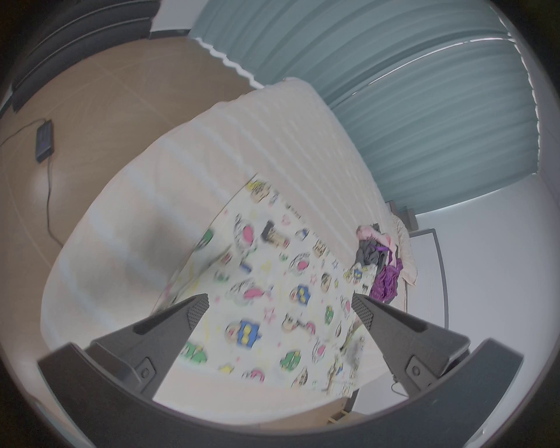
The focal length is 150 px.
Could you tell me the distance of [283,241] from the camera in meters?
0.29

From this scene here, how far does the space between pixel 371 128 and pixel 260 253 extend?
5.056 ft

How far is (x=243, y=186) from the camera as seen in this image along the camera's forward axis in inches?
10.35

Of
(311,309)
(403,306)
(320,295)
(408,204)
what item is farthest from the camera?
(408,204)

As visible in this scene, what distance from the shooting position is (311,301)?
0.30m

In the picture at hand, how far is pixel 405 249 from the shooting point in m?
1.21

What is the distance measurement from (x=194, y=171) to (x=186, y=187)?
0.03 meters

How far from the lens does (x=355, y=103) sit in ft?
3.24

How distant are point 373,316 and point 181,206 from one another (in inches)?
9.22

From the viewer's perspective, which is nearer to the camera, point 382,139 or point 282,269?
point 282,269

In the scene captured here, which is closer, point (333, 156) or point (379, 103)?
point (333, 156)

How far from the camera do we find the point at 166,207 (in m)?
0.17

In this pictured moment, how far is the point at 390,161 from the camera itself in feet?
4.24

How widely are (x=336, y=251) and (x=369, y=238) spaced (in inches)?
9.19

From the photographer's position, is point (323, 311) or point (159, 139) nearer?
point (159, 139)

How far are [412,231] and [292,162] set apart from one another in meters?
2.07

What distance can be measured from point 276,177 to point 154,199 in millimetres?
238

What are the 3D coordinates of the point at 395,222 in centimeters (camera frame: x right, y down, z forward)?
(125.7, -1.5, 139.8)

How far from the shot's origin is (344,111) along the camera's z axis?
3.522 ft

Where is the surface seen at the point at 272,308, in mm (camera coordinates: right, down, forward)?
(-11, 136, 226)

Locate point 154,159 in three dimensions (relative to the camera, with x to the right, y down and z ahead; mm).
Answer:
(-183, -94, 172)

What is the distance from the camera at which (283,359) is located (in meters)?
0.21

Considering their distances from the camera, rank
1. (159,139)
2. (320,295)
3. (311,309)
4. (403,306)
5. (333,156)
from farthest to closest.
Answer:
1. (403,306)
2. (333,156)
3. (320,295)
4. (311,309)
5. (159,139)
